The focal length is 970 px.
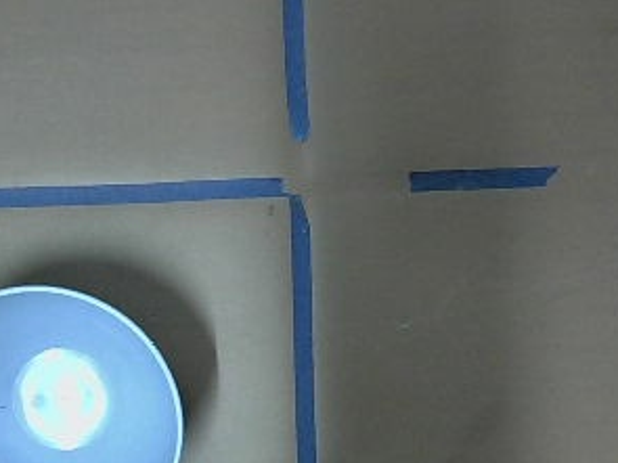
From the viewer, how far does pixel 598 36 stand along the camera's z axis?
19.37 inches

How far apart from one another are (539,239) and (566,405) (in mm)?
88

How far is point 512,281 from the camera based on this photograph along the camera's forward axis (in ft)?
1.648

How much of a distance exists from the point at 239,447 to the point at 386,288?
0.375 ft

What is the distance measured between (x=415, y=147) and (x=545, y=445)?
0.170 m

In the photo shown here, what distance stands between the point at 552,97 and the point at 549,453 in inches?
7.25

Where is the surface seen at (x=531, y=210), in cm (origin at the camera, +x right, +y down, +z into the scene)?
(11.2, -1.0, 49.9)

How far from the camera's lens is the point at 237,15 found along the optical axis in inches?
19.11

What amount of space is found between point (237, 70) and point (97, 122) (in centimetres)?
7.6

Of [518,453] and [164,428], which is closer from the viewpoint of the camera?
[164,428]

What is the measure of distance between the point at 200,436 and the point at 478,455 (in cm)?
14.7

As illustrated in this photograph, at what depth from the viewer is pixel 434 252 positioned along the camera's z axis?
0.500 metres

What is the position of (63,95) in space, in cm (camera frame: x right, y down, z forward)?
(-12.4, -6.9, 48.6)

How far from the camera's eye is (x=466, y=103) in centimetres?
49.3

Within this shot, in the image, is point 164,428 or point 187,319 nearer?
point 164,428

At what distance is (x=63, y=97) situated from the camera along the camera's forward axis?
0.486 meters

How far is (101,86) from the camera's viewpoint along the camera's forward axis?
0.486 m

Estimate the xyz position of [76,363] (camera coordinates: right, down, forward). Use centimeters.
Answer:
(-12.0, 6.8, 49.2)

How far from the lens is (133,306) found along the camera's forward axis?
0.500 meters

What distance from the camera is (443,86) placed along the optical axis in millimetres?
492

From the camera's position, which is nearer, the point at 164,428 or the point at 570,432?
the point at 164,428
